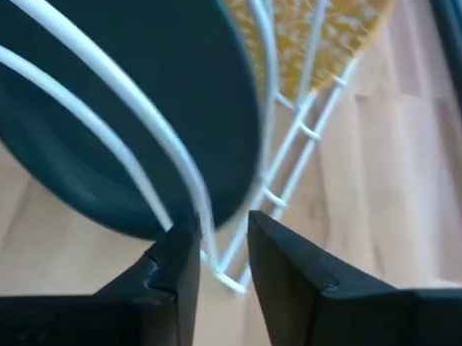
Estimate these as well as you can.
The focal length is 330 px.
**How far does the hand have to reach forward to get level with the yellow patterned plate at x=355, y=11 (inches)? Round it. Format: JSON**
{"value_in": 6}

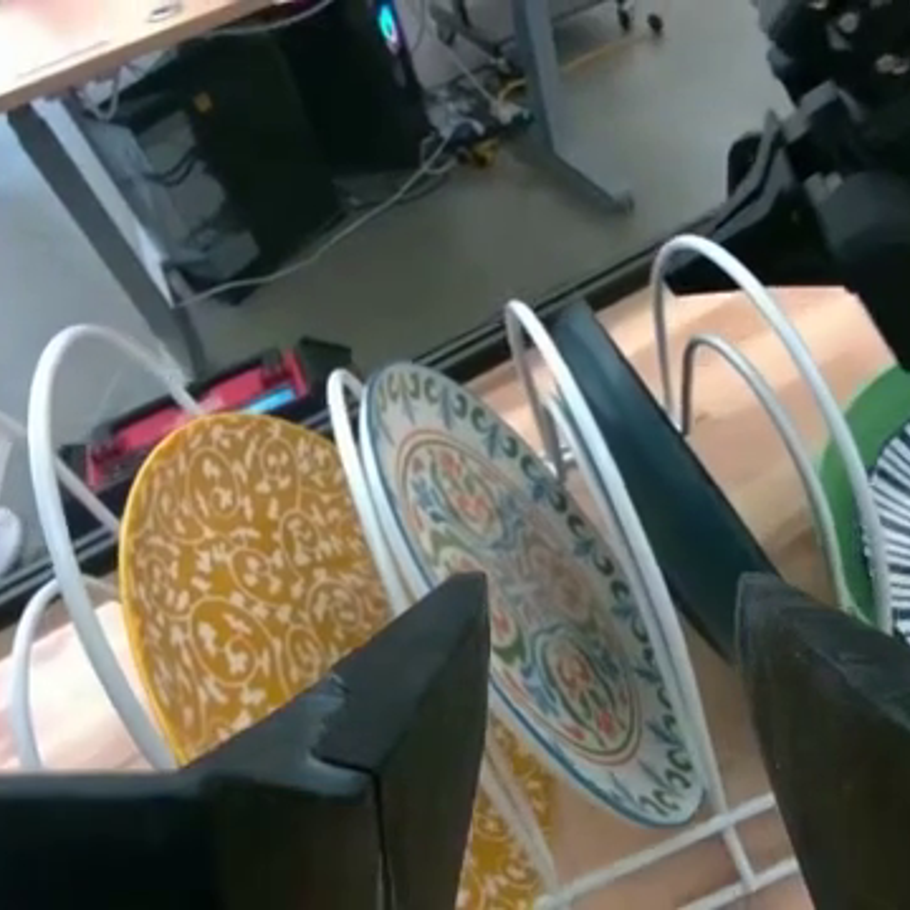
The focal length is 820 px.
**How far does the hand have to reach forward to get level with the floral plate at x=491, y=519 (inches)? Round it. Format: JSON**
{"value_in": 6}

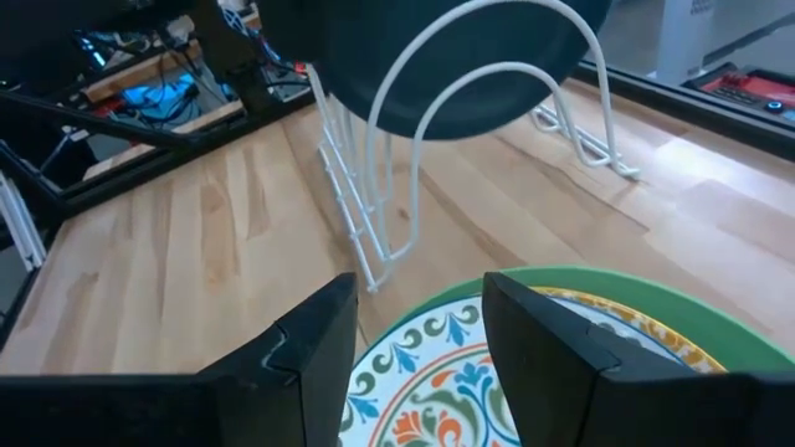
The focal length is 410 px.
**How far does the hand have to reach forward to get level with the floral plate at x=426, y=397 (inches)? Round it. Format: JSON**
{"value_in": 3}

